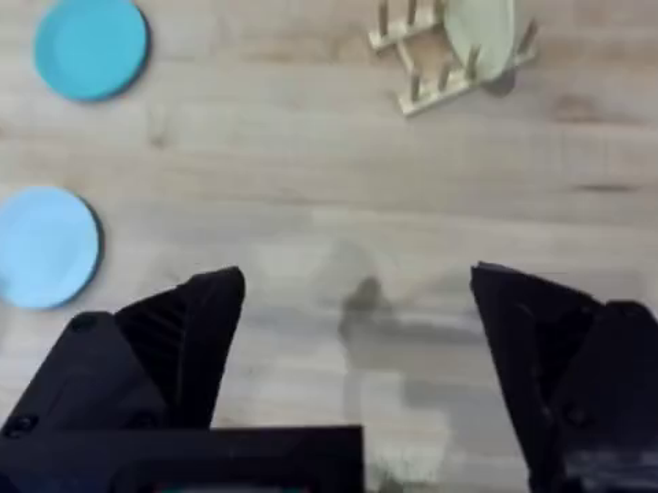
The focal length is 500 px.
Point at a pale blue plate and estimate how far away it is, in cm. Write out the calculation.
Pixel: (39, 259)
Endpoints: (40, 186), (40, 308)
Size in the image = 308 - 186 = 122 px
Actual size ≈ 11.5 cm
Distance from the camera = focal length * actual size / size in the image = 500 * 11.5 / 122 = 47.1 cm
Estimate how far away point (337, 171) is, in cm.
45.4
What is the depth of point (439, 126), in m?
0.450
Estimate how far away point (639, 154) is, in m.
0.431
